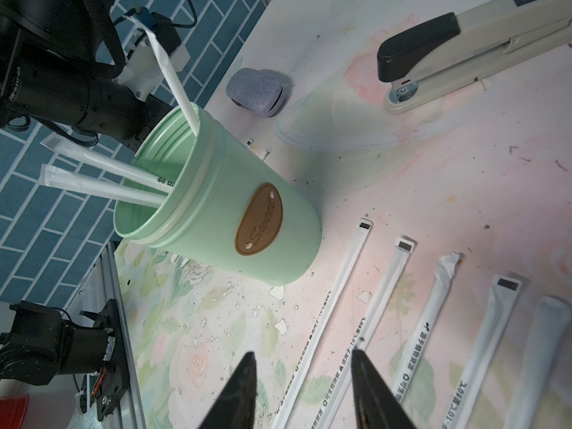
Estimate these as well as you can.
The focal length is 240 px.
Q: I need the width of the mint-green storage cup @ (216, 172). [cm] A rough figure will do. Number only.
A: 9
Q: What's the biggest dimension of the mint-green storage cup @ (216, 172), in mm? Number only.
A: 186
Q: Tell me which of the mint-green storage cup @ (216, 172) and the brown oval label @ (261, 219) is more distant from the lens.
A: brown oval label
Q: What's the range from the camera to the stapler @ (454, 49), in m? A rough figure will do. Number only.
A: 0.21
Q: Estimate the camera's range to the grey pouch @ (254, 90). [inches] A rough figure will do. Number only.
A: 16
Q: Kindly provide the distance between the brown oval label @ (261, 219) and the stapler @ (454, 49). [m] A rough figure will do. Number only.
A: 0.21
